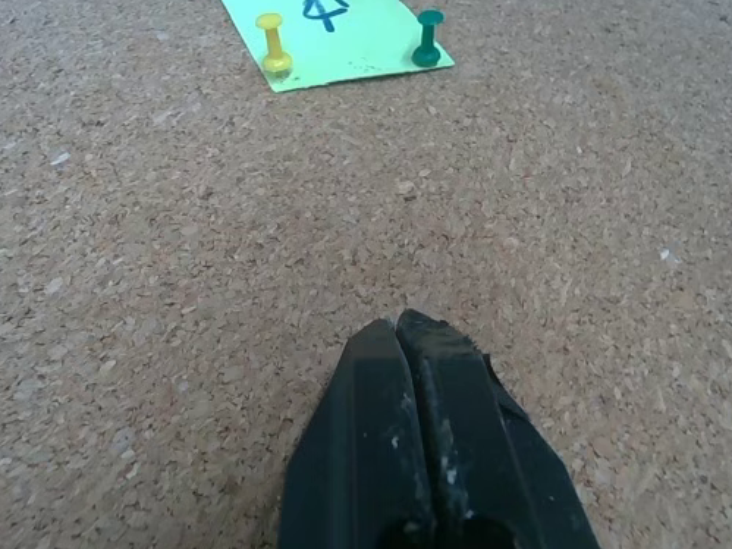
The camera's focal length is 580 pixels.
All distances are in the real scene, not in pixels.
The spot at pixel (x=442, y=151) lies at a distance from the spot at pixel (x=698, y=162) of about 6.6 centimeters.
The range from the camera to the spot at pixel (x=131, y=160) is 12.9 centimeters.
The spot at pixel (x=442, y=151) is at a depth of 14.0 centimeters.
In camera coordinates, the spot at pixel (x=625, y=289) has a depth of 11.9 centimeters.
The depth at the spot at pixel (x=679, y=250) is 12.7 centimeters.
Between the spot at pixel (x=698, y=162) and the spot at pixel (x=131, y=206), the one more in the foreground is the spot at pixel (x=131, y=206).
